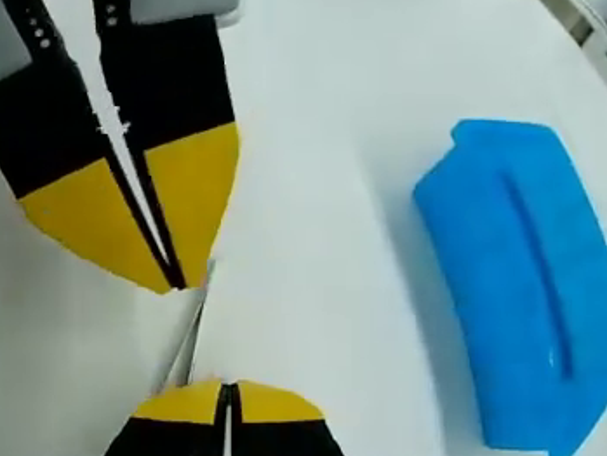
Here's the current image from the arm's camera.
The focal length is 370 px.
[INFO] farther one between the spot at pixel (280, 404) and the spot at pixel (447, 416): The spot at pixel (447, 416).
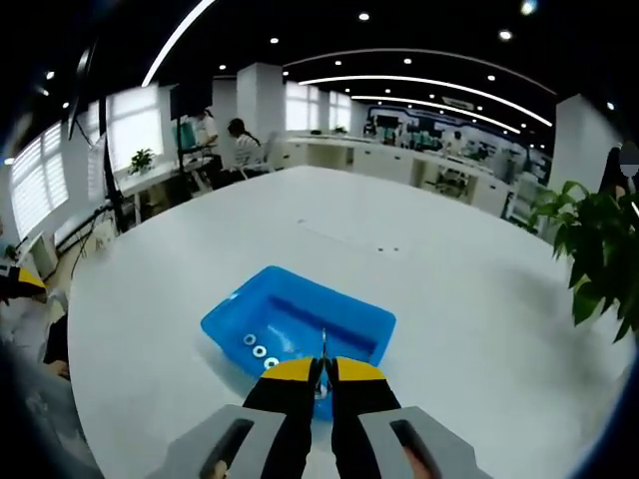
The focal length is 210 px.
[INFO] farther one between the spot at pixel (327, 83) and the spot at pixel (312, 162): The spot at pixel (327, 83).
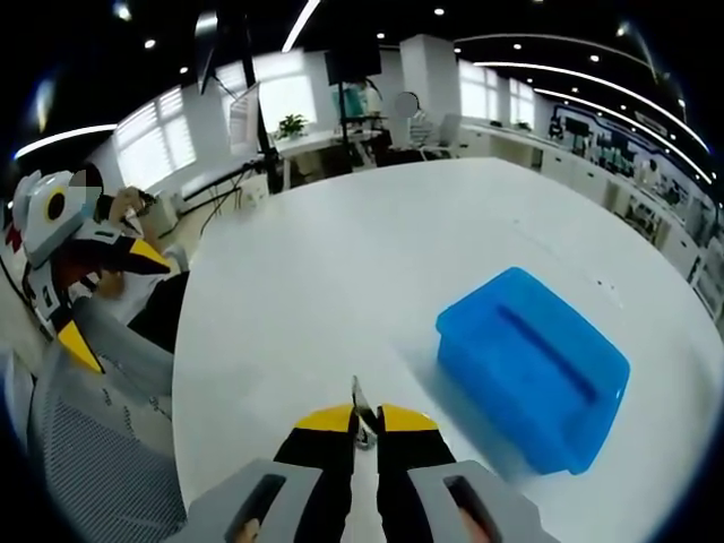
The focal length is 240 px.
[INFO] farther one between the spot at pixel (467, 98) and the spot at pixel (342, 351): The spot at pixel (467, 98).
